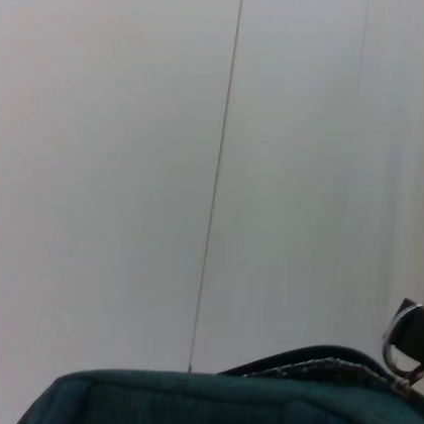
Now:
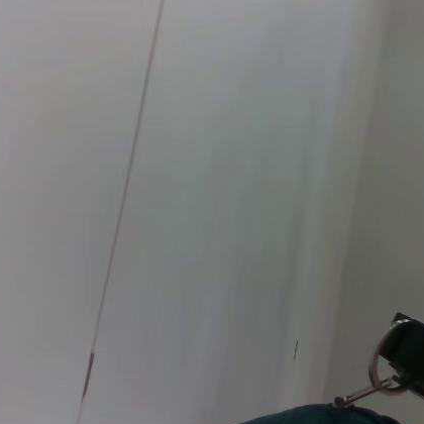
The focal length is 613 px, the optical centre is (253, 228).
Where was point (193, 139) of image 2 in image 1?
[274, 159]
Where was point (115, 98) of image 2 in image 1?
[198, 124]
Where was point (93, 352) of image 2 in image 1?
[190, 365]
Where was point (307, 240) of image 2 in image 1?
[399, 255]
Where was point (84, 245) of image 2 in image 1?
[176, 263]
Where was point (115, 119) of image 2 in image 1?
[199, 144]
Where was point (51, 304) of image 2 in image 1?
[149, 318]
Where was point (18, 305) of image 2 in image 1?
[119, 319]
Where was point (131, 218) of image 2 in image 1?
[219, 236]
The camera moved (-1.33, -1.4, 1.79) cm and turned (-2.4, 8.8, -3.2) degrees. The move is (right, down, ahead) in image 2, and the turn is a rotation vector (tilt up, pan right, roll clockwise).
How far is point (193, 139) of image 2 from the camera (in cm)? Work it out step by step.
In image 1: (274, 159)
Lens distortion: small
With the camera's turn undone = (274, 159) rotated by (2.4, -8.8, 3.2) degrees = (184, 131)
Disparity in x = 184 − 193 = -9 px, too small to triangulate
Depth by eye ≈ 75.5 cm
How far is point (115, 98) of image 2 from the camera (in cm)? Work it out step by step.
In image 1: (198, 124)
Lens distortion: small
With the camera's turn undone = (198, 124) rotated by (2.4, -8.8, 3.2) degrees = (107, 89)
Disparity in y = 89 − 98 = -9 px, too small to triangulate
Depth by eye ≈ 59.8 cm
